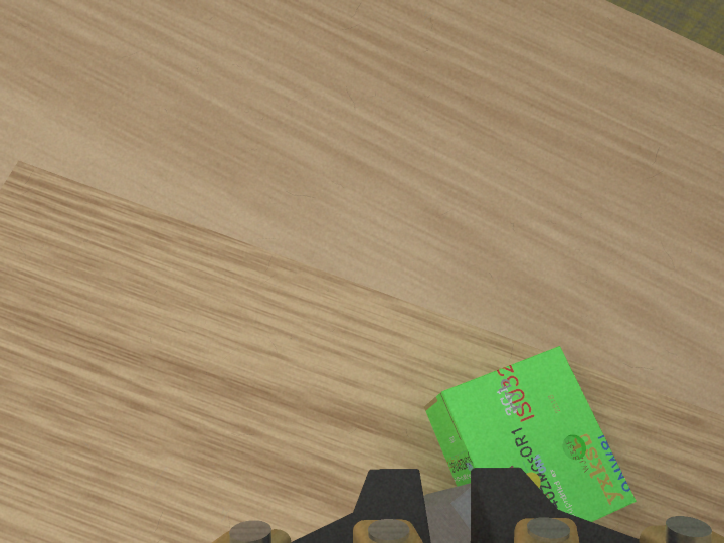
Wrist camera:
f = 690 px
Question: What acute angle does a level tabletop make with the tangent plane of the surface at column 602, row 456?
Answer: 0 degrees

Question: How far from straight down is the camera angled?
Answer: 22 degrees

